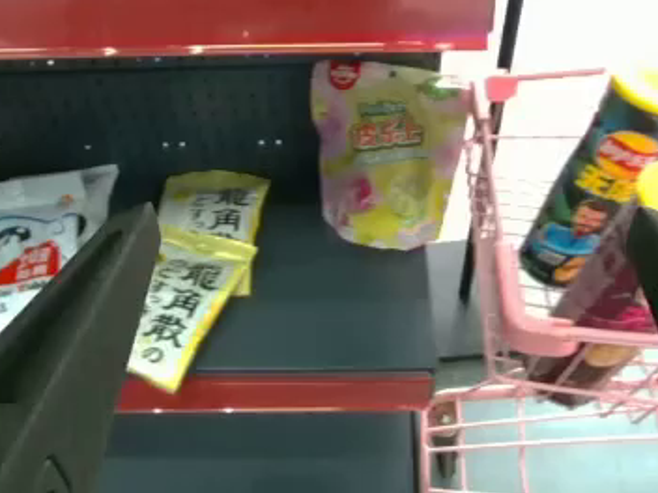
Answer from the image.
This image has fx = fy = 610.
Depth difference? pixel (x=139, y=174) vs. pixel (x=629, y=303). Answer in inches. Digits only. 16.8
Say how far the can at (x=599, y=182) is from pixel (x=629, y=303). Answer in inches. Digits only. 4.9
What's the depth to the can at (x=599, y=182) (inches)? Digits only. 18.5
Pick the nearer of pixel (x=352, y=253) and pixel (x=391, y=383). pixel (x=391, y=383)
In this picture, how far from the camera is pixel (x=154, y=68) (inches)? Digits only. 27.1
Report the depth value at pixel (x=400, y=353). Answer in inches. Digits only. 24.8
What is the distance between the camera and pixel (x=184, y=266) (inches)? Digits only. 27.0
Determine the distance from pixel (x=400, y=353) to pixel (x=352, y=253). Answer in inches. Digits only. 5.7
